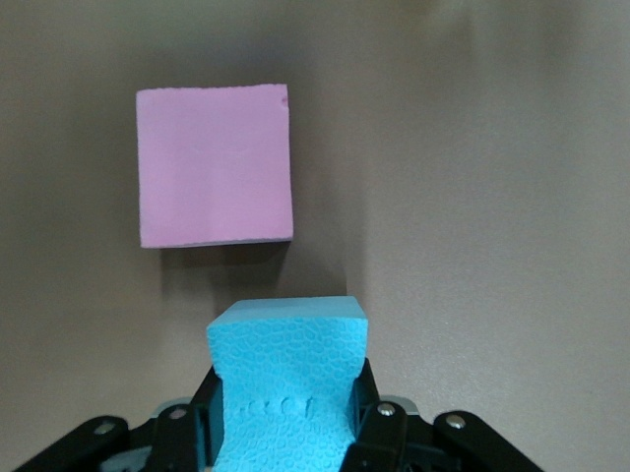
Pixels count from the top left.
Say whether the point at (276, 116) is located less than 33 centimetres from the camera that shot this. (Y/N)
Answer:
Y
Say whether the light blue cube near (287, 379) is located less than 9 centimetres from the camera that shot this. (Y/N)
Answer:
N
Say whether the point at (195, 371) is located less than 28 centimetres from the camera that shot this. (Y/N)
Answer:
Y
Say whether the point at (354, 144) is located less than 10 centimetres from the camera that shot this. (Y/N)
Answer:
N
